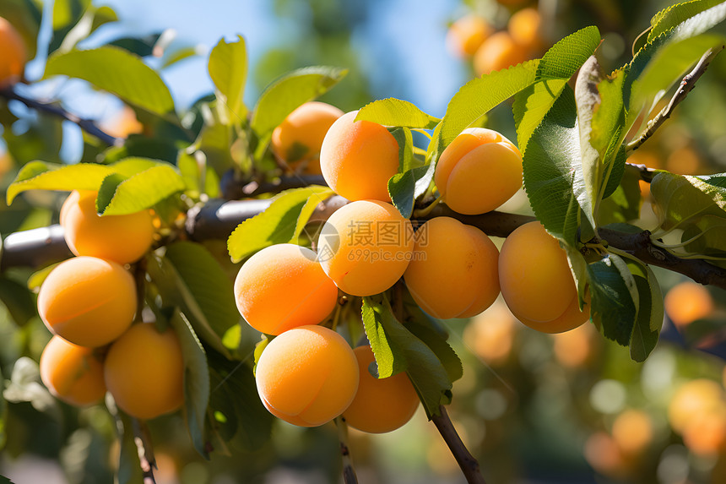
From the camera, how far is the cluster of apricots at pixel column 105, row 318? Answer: It's 32.1 cm away.
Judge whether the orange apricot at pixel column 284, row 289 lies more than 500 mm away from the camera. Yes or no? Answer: No
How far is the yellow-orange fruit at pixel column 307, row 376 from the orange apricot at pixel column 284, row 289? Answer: Somewhere around 3.8 cm.
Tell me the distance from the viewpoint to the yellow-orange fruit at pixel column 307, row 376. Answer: Close to 26.0 cm.
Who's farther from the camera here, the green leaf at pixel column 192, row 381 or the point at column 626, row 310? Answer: The green leaf at pixel column 192, row 381, it's more distant.
